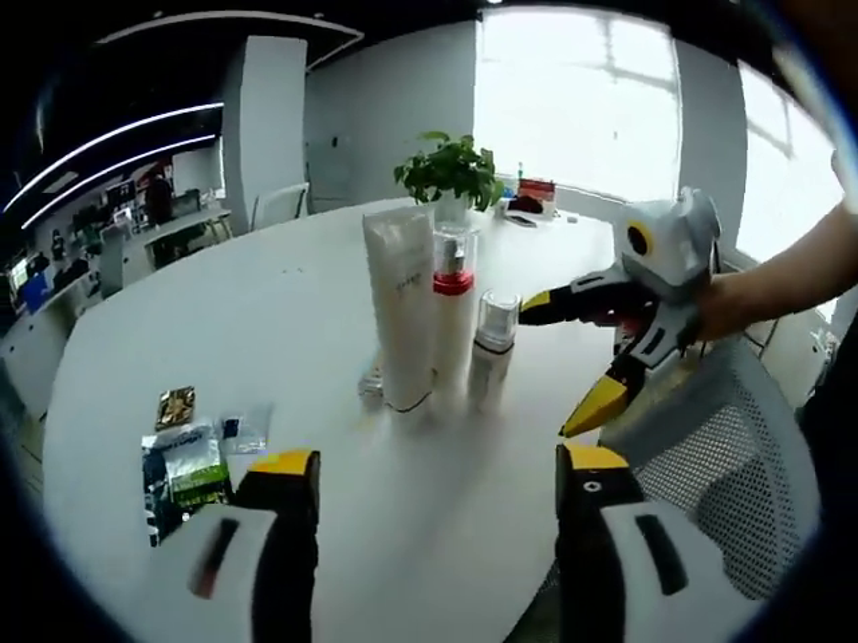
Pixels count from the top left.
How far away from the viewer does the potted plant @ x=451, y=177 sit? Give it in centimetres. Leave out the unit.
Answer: 84.2
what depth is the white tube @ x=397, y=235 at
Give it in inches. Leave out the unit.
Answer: 6.1
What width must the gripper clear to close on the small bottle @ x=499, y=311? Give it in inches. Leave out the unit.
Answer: 1.2
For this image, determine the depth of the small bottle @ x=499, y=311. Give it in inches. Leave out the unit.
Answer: 8.0
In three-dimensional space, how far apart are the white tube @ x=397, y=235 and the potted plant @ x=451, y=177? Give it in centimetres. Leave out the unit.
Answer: 80.8
